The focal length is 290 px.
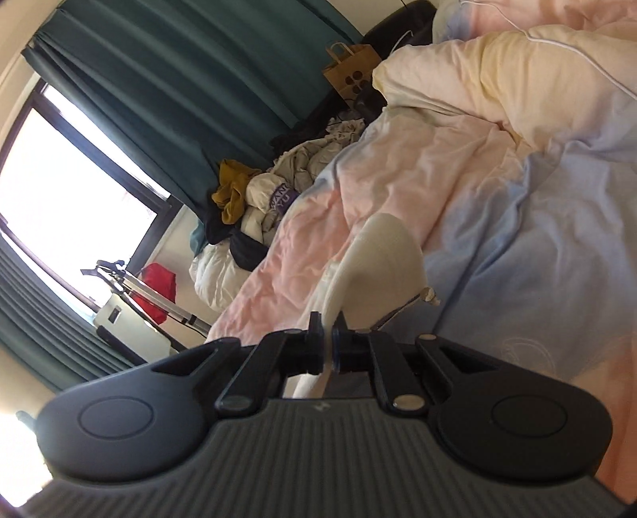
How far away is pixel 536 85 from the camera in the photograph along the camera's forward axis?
239mm

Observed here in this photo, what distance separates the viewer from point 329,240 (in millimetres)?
454

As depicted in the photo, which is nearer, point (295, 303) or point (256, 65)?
point (295, 303)

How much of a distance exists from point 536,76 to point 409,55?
0.33m

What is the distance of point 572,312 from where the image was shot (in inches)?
6.32

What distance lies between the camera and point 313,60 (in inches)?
57.25

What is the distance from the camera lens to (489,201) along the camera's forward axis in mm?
284

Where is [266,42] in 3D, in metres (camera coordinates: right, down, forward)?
(-0.315, -1.118, 1.343)

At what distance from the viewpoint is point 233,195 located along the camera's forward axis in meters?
1.13

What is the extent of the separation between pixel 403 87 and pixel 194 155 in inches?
44.46

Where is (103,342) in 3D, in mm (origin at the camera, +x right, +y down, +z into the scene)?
(-1321, 581, 1354)

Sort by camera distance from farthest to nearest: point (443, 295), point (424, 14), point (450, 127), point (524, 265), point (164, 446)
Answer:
point (424, 14), point (450, 127), point (443, 295), point (524, 265), point (164, 446)

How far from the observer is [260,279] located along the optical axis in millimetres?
534

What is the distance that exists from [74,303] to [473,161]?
1.99 metres

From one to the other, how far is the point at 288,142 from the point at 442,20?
2.732ft

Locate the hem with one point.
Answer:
[382, 254]

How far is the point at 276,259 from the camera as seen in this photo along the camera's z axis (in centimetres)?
52.8
